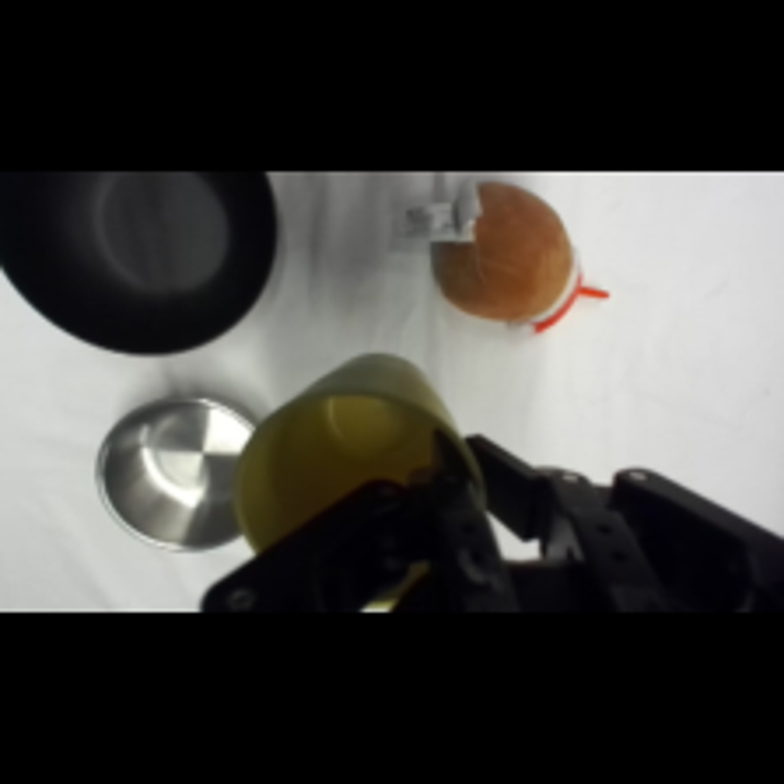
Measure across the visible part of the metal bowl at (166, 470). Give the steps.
Real size ~ 12.4 cm
Edge pixels: (160, 545), (183, 399)
Apparent size = sqrt((183 - 160)**2 + (545 - 399)**2) = 148 px
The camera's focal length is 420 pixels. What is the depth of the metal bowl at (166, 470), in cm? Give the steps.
Depth = focal length * real size / apparent size = 420 * 12.4 / 148 = 35.2 cm
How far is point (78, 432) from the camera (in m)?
0.363
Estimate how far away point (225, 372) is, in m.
0.368
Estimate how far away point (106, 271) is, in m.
0.325
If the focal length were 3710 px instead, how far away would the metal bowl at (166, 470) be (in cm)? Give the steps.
Depth = focal length * real size / apparent size = 3710 * 12.4 / 148 = 310.8 cm
